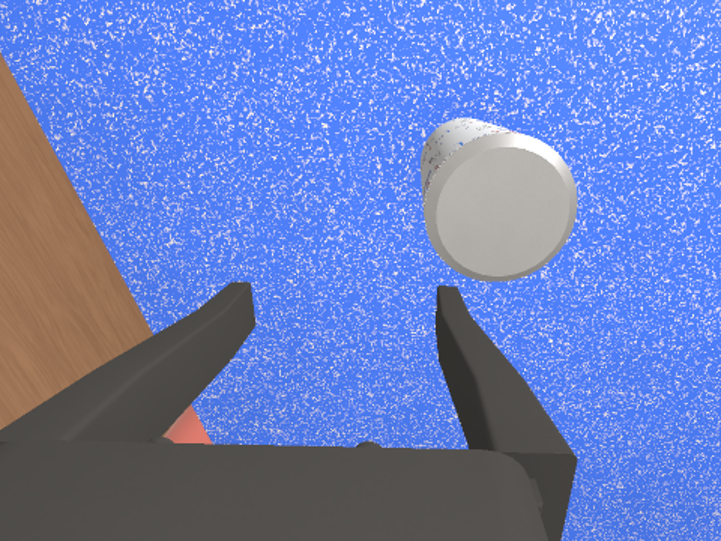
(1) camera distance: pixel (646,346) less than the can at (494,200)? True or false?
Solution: false
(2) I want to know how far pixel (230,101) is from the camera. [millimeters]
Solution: Looks like 271 millimeters.
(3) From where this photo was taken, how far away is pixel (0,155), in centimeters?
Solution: Roughly 55.9 centimeters.
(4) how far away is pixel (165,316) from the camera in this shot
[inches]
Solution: Approximately 13.1 inches.
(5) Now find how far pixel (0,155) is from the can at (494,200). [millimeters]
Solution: My estimate is 637 millimeters.
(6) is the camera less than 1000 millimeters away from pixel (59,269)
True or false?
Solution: true
